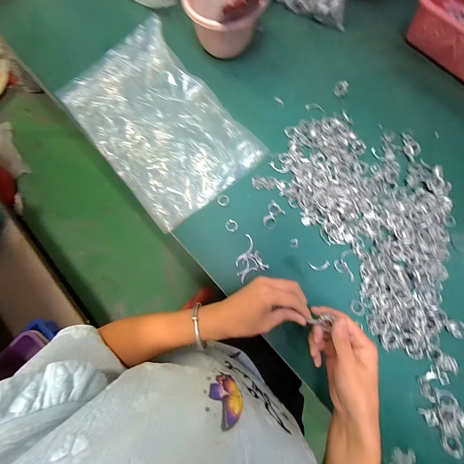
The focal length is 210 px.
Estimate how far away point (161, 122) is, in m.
0.40
